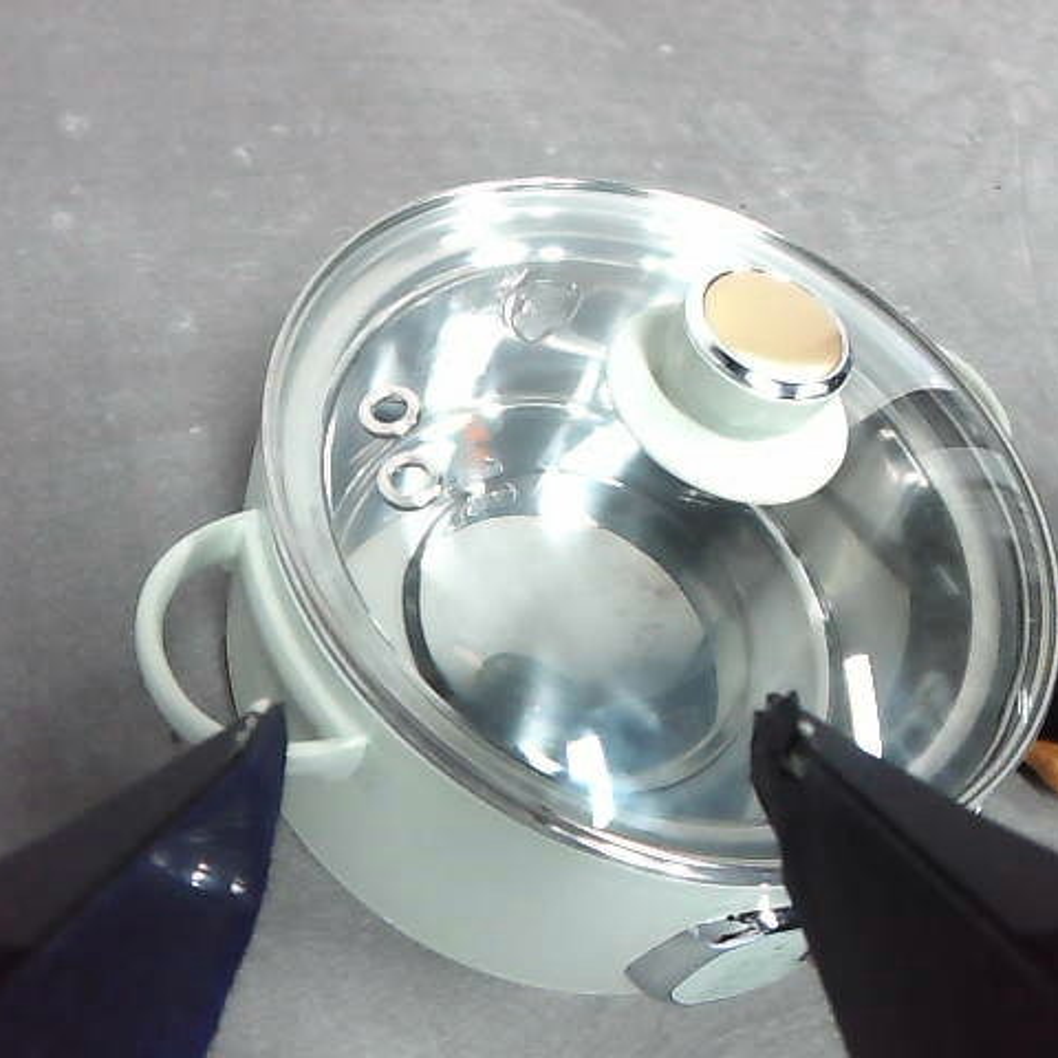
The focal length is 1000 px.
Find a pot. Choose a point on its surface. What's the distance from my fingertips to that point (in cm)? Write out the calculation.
Where the fingertips would meet: pixel (523, 733), depth ≈ 13.3 cm
Pot: pixel (463, 880), depth ≈ 26.1 cm
Forward = object depth - fingertip depth = 26.1 - 13.3 = 12.8 cm
Right of the fingertips ≈ -1.6 cm
Down from the fingertips ≈ 6.4 cm
Distance = √(forward² + right² + down²) = √(12.8² + (-1.6)² + 6.4²) = 14.4 cm
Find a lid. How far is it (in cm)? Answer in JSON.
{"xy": [660, 530], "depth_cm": 41.7}
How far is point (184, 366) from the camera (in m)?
0.440
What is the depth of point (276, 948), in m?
0.323
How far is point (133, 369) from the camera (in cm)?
43.3
